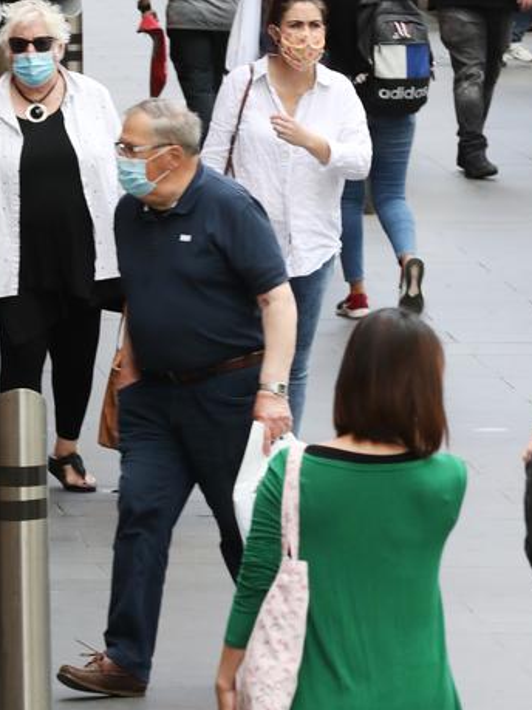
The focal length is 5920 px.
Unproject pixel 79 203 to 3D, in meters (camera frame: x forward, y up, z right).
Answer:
(18.07, 0.46, -0.57)

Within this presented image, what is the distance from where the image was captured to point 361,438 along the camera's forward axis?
10.5m

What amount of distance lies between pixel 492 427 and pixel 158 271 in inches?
260

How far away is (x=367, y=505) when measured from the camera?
1048 centimetres

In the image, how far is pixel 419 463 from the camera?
10.5 meters

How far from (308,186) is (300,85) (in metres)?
0.31

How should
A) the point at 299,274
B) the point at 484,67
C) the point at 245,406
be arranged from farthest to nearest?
the point at 484,67, the point at 299,274, the point at 245,406

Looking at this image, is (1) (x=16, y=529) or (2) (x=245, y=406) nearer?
(1) (x=16, y=529)

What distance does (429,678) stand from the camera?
10.6 metres

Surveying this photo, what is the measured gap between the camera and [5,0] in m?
28.9

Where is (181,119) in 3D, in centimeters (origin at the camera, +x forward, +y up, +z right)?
(1487, 59, -21)

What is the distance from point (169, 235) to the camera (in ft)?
48.4

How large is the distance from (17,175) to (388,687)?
7.56 m

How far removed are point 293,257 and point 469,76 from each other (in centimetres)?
1151

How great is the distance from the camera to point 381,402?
10.4 metres

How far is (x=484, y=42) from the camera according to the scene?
29616mm

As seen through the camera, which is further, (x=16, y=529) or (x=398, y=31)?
(x=398, y=31)

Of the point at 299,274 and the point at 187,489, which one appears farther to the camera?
the point at 299,274

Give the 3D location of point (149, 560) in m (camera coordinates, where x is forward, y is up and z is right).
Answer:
(15.04, -0.52, -0.30)

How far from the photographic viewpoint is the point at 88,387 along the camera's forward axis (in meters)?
19.7

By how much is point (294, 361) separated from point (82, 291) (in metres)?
0.72

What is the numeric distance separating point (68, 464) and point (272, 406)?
18.4 feet

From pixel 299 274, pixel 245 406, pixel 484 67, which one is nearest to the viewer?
pixel 245 406
